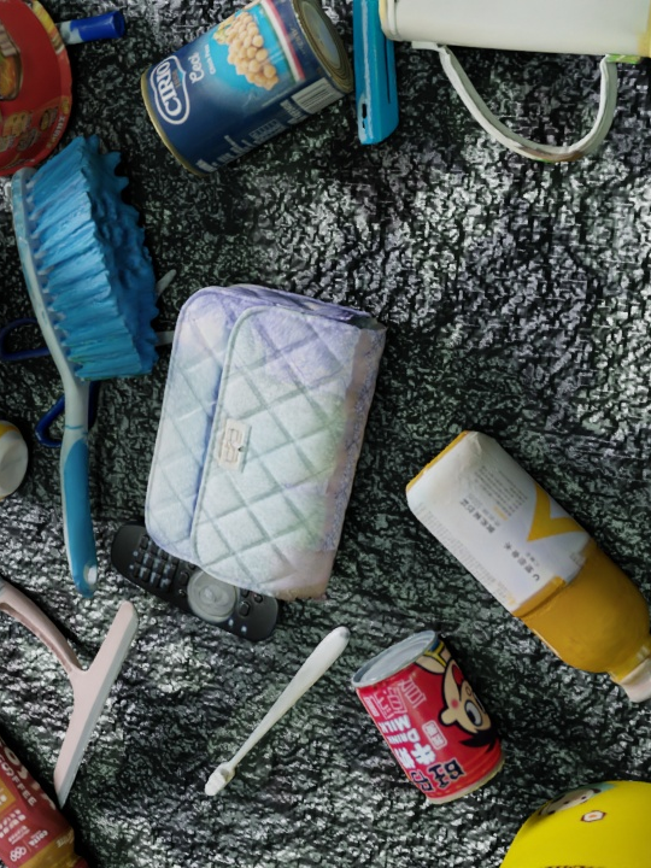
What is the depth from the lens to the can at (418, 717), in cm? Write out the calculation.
Edges: (390, 646), (474, 790)
Actual size across the view ≈ 11.0 cm
Size in pixels = √((474 − 390)² + (790 − 646)²) = 167 px
Focal length ≈ 1110 px
Distance from the camera = focal length × actual size ÷ size in pixels = 1110 × 11.0 ÷ 167 = 73.1 cm
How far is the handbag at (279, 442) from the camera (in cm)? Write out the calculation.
Edges: (289, 292), (225, 581)
Actual size across the view ≈ 19.4 cm
Size in pixels = √((289 − 225)² + (581 − 292)²) = 296 px
Distance from the camera = focal length × actual size ÷ size in pixels = 1110 × 19.4 ÷ 296 = 72.8 cm
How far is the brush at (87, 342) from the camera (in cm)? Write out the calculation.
Edges: (26, 167), (93, 590)
Actual size across the view ≈ 29.7 cm
Size in pixels = √((93 − 26)² + (590 − 167)²) = 428 px
Distance from the camera = focal length × actual size ÷ size in pixels = 1110 × 29.7 ÷ 428 = 77.0 cm
